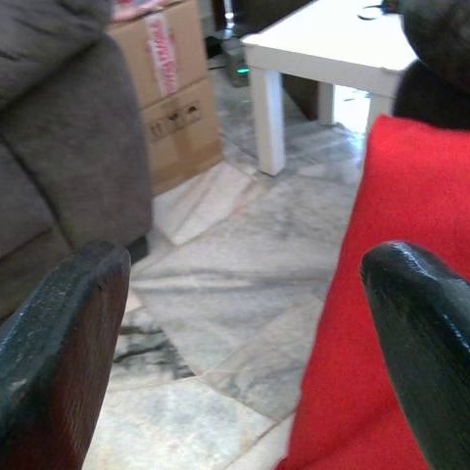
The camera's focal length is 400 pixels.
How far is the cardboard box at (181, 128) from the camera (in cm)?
105.4
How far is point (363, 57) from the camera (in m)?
0.680
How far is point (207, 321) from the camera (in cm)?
77.5
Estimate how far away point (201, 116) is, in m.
0.996
